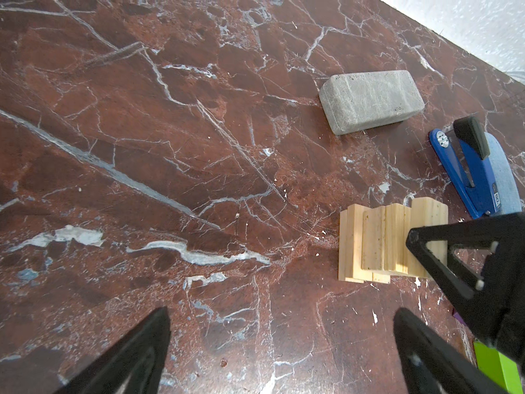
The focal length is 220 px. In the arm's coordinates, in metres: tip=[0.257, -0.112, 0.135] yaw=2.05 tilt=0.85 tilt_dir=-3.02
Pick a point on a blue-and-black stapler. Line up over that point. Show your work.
Blue-and-black stapler: at (476, 187)
Spot straight below the gripper: (231, 296)
Gap right in the image ≈ 0.369 m
Gap up in the image ≈ 0.137 m
Image right, in the arm's axes = (cos(yaw), sin(yaw)) = (cos(2.05), sin(2.05)) = (-0.461, 0.887)
Image up, in the arm's axes = (-sin(yaw), cos(yaw)) = (-0.887, -0.461)
Move = gap right * image right + gap up * image up = 0.369 * (-0.461, 0.887) + 0.137 * (-0.887, -0.461) = (-0.292, 0.264) m
Target = tip + move = (0.257, -0.112) + (-0.292, 0.264) = (-0.035, 0.152) m
Distance to move = sqrt((-0.292)^2 + 0.264^2) = 0.394 m
Already lined up (within 0.02 m)? 0.394 >= 0.02, so no
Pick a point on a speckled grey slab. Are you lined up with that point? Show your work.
Speckled grey slab: at (365, 100)
Spot straight below the gripper: (231, 296)
Gap right in the image ≈ 0.151 m
Gap up in the image ≈ 0.220 m
Image right, in the arm's axes = (cos(yaw), sin(yaw)) = (cos(2.05), sin(2.05)) = (-0.461, 0.887)
Image up, in the arm's axes = (-sin(yaw), cos(yaw)) = (-0.887, -0.461)
Move = gap right * image right + gap up * image up = 0.151 * (-0.461, 0.887) + 0.220 * (-0.887, -0.461) = (-0.265, 0.033) m
Target = tip + move = (0.257, -0.112) + (-0.265, 0.033) = (-0.008, -0.079) m
Distance to move = sqrt((-0.265)^2 + 0.033^2) = 0.267 m
Lined up (within 0.02 m)? 0.267 >= 0.02, so no
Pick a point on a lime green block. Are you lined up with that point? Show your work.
Lime green block: at (496, 365)
Spot straight below the gripper: (231, 296)
Gap right in the image ≈ 0.328 m
Gap up in the image ≈ -0.085 m
Image right, in the arm's axes = (cos(yaw), sin(yaw)) = (cos(2.05), sin(2.05)) = (-0.461, 0.887)
Image up, in the arm's axes = (-sin(yaw), cos(yaw)) = (-0.887, -0.461)
Move = gap right * image right + gap up * image up = 0.328 * (-0.461, 0.887) + (-0.085) * (-0.887, -0.461) = (-0.076, 0.330) m
Target = tip + move = (0.257, -0.112) + (-0.076, 0.330) = (0.181, 0.218) m
Distance to move = sqrt((-0.076)^2 + 0.330^2) = 0.339 m
Lined up (within 0.02 m)? 0.339 >= 0.02, so no
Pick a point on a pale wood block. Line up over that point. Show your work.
Pale wood block: at (373, 225)
Spot straight below the gripper: (231, 296)
Gap right in the image ≈ 0.134 m
Gap up in the image ≈ 0.063 m
Image right, in the arm's axes = (cos(yaw), sin(yaw)) = (cos(2.05), sin(2.05)) = (-0.461, 0.887)
Image up, in the arm's axes = (-sin(yaw), cos(yaw)) = (-0.887, -0.461)
Move = gap right * image right + gap up * image up = 0.134 * (-0.461, 0.887) + 0.063 * (-0.887, -0.461) = (-0.118, 0.090) m
Target = tip + move = (0.257, -0.112) + (-0.118, 0.090) = (0.139, -0.022) m
Distance to move = sqrt((-0.118)^2 + 0.090^2) = 0.148 m
Already lined up (within 0.02 m)? 0.148 >= 0.02, so no
